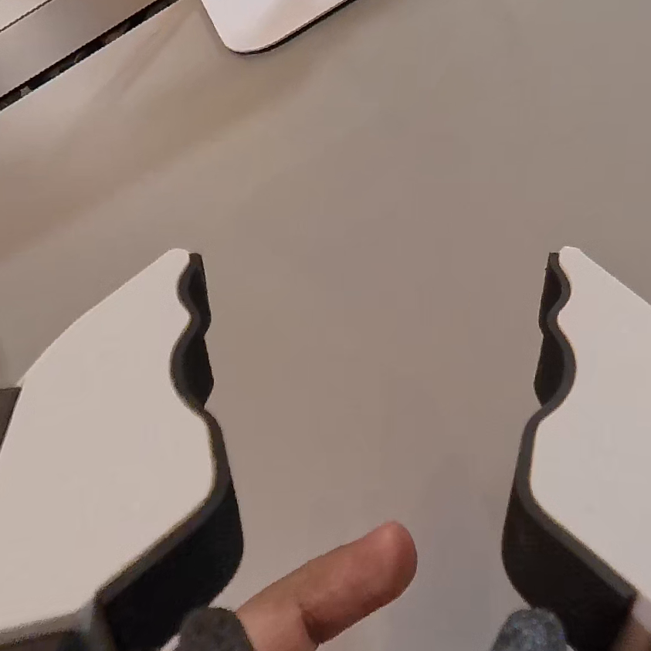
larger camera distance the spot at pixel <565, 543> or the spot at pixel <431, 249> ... spot at pixel <431, 249>
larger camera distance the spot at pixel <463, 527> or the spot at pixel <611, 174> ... spot at pixel <611, 174>
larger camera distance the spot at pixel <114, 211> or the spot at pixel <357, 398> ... spot at pixel <114, 211>
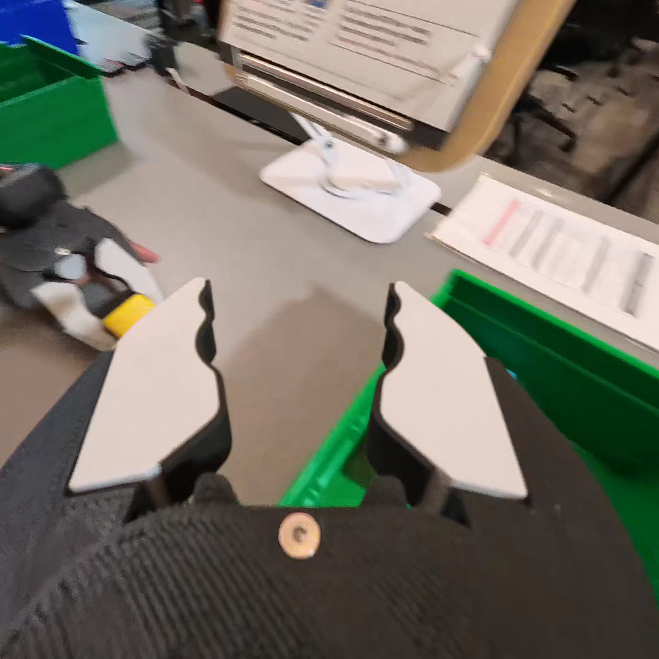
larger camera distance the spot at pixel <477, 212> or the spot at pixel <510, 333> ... spot at pixel <477, 212>
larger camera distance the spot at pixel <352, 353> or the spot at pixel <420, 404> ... spot at pixel <352, 353>
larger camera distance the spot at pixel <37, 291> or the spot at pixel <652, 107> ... spot at pixel <652, 107>
